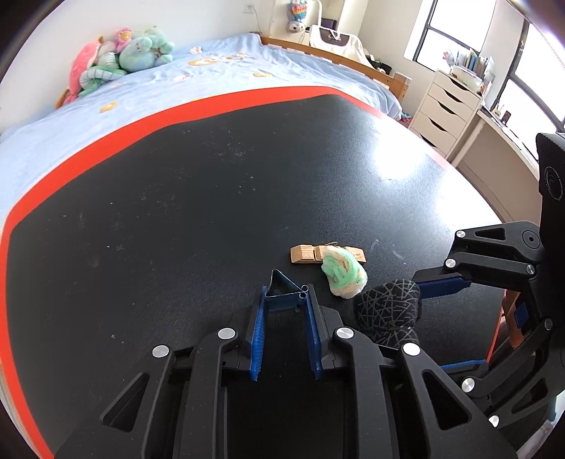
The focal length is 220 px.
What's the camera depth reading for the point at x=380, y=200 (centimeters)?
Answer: 21.0cm.
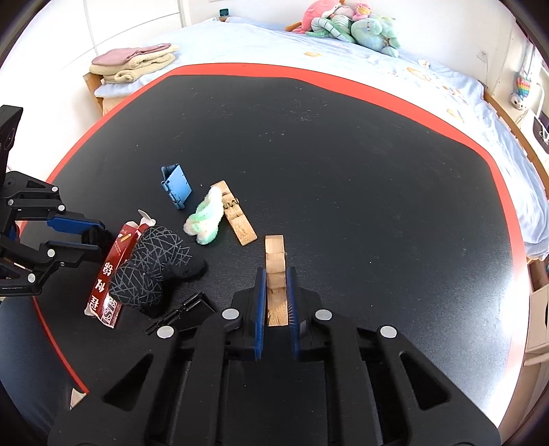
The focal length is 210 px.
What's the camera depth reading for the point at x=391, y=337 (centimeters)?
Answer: 6.0cm.
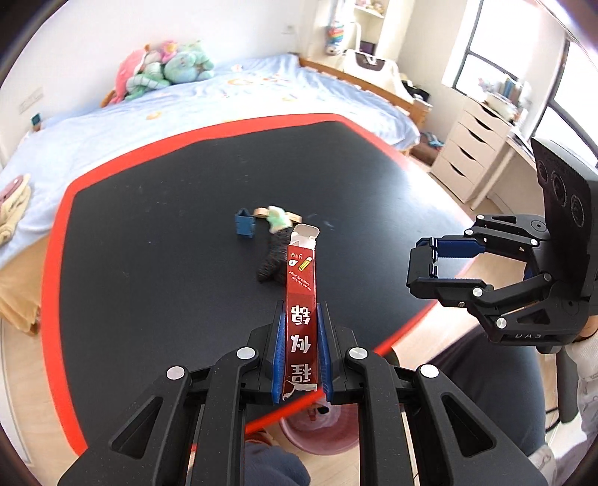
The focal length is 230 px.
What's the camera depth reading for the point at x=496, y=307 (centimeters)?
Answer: 10.0cm.
